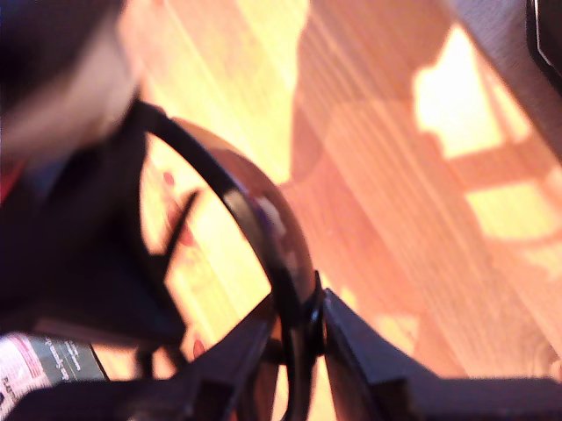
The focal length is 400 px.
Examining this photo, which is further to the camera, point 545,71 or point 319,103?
point 545,71

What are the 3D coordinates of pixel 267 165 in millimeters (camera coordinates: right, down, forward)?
(-13, -32, 254)

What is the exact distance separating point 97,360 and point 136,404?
480 mm

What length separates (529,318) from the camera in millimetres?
184

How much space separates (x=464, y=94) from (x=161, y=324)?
15.7 centimetres

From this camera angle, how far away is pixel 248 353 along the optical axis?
0.090m

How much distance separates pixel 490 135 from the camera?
176mm

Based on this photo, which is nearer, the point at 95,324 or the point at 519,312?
the point at 95,324

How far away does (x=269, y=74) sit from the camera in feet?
0.778

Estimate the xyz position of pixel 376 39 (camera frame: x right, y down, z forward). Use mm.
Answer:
(44, -87, 196)

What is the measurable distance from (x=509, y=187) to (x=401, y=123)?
0.057 meters

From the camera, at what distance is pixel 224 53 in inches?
10.00

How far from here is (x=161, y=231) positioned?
33.9 centimetres

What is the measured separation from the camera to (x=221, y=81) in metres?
0.260

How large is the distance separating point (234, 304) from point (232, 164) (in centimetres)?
22.2

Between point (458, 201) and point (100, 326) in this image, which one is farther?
point (458, 201)

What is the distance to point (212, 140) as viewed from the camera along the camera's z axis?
0.104m
